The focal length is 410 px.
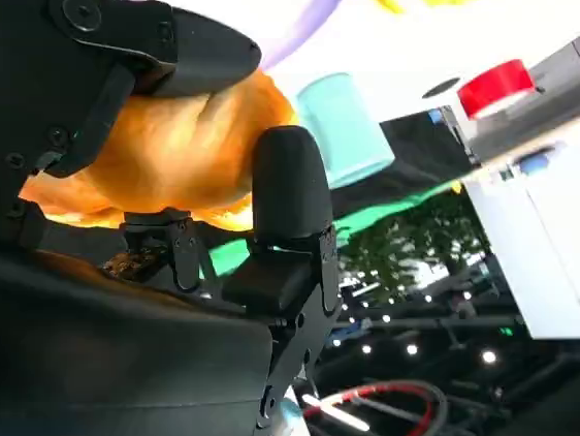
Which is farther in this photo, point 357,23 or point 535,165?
point 535,165

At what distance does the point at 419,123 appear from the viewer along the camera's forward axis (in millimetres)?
979

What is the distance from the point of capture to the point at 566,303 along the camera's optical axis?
7.196 feet

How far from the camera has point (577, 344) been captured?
13.286 ft

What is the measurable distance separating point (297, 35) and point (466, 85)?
0.445 metres

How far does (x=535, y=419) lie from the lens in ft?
10.908

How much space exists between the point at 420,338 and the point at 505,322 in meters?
0.917

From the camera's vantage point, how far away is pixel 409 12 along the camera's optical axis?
0.261 meters

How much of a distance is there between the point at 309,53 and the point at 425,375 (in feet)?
16.591

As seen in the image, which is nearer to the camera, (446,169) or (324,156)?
(324,156)

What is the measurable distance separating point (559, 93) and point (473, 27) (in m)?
1.661

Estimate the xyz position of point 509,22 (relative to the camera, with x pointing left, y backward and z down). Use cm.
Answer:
(-23.5, -44.3, -21.1)

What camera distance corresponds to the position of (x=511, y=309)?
446.8 cm

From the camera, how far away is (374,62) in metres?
0.409

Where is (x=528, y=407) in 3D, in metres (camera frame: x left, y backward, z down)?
(-2.045, -3.494, 1.629)

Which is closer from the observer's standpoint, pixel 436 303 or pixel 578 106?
pixel 578 106

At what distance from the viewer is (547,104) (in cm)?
178.3
